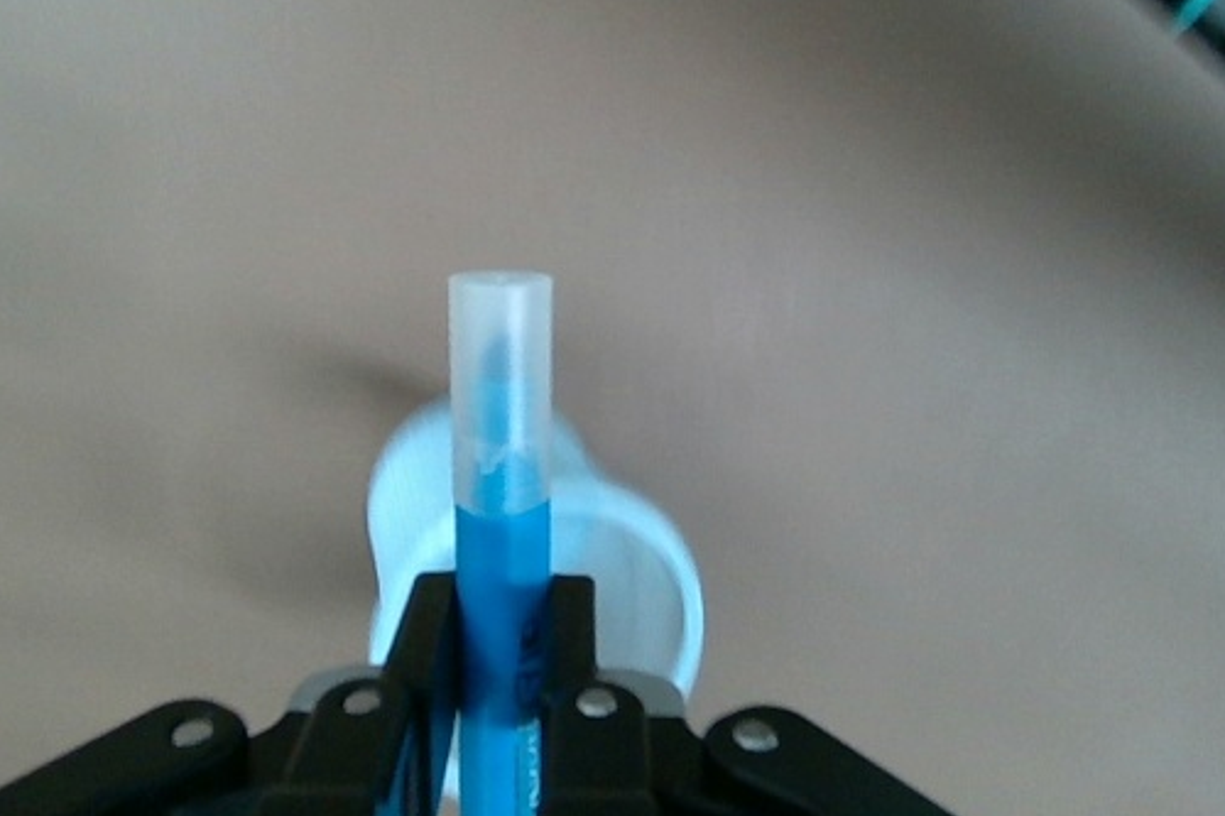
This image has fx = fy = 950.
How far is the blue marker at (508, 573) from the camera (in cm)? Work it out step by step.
Real size ≈ 1.5 cm
Edges: (456, 573), (550, 573)
Size in the image = 550 − 456 = 94 px
Distance from the camera = focal length × real size / size in the image = 950 × 1.5 / 94 = 15.2 cm
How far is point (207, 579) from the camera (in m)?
0.319
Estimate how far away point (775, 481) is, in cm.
37.1
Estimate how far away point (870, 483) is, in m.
0.383
